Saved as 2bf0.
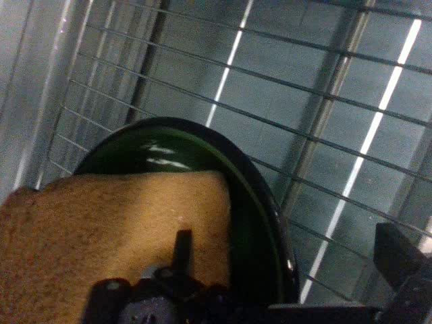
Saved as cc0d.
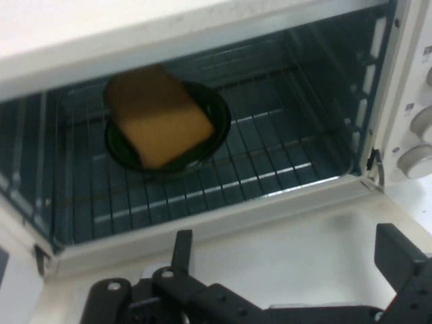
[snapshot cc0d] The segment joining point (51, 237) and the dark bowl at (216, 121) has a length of 24.2 centimetres.
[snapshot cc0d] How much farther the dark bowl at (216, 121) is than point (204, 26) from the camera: 24.7 centimetres.
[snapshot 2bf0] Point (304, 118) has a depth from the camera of 25.5 centimetres.
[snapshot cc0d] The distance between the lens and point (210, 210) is 50.7 centimetres.
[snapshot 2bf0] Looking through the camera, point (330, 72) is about 24.8 centimetres away.
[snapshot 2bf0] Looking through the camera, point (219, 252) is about 21.4 centimetres away.
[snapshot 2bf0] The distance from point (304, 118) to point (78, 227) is 14.8 centimetres.
